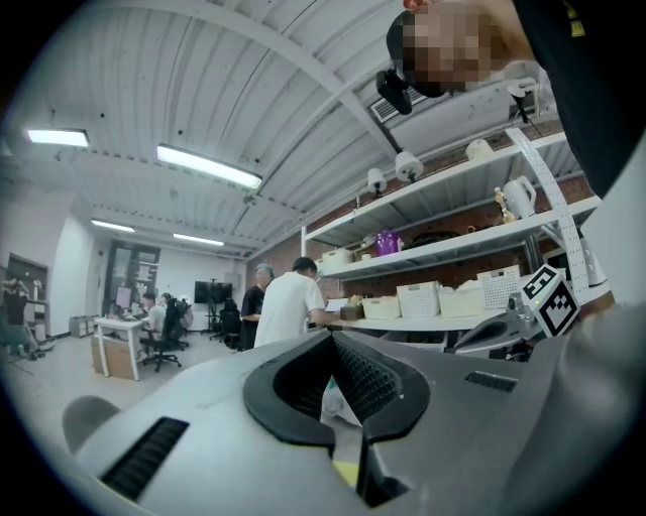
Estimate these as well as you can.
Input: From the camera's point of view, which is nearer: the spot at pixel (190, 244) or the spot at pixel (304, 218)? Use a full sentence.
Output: Comparing the spot at pixel (190, 244) with the spot at pixel (304, 218), the nearer to the camera is the spot at pixel (304, 218).
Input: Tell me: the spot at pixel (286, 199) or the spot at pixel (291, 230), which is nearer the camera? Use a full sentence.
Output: Comparing how far the spot at pixel (286, 199) and the spot at pixel (291, 230) are from the camera, the nearer is the spot at pixel (286, 199).
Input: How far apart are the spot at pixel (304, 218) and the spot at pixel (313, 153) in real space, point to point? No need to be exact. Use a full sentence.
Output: In the real scene, the spot at pixel (304, 218) and the spot at pixel (313, 153) are separated by 1.3 metres, point to point.
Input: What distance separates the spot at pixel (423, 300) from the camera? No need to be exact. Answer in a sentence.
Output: The distance from the camera to the spot at pixel (423, 300) comes out to 0.9 metres.
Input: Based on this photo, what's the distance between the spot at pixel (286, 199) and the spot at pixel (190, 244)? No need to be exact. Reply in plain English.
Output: Straight-line distance, the spot at pixel (286, 199) to the spot at pixel (190, 244): 3.7 metres.
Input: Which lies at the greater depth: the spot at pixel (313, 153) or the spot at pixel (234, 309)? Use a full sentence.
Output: Of the spot at pixel (313, 153) and the spot at pixel (234, 309), the more remote from the camera is the spot at pixel (234, 309).
